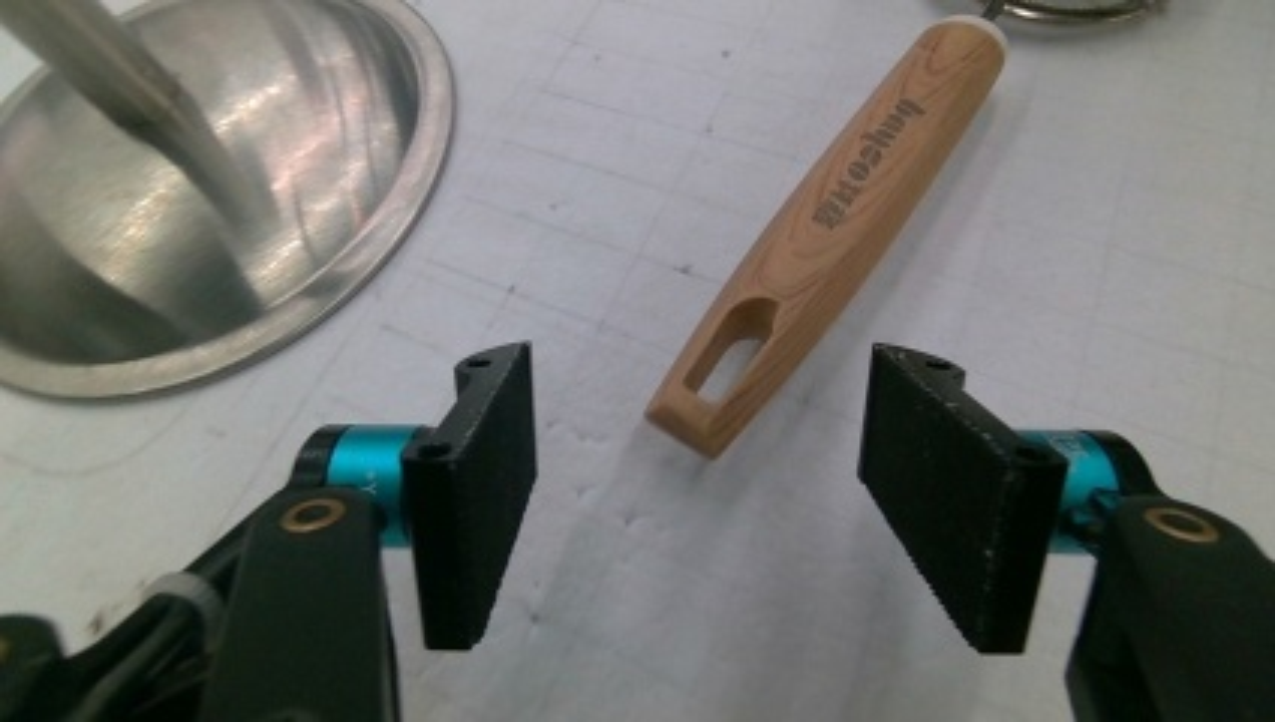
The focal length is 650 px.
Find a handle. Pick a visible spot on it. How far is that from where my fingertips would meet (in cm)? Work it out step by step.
Where the fingertips would meet: at (697, 397), depth ≈ 11.2 cm
Handle: at (843, 227), depth ≈ 12.5 cm
Forward = object depth - fingertip depth = 12.5 - 11.2 = 1.3 cm
Right of the fingertips ≈ 2.9 cm
Down from the fingertips ≈ -3.2 cm
Distance = √(forward² + right² + down²) = √(1.3² + 2.9² + (-3.2)²) = 4.5 cm
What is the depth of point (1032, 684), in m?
0.107
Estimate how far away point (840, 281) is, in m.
0.124
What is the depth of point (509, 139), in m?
0.170
